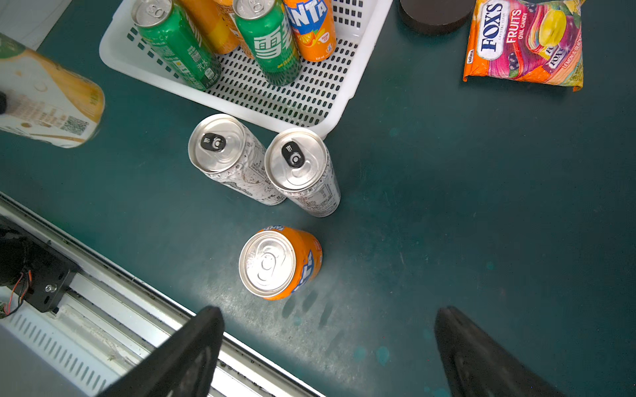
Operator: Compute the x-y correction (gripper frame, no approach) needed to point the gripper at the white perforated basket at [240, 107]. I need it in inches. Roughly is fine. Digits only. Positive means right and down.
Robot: (-4, -2)
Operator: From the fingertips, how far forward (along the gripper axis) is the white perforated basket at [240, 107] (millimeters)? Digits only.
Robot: 205
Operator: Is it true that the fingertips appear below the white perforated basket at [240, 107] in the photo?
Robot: yes
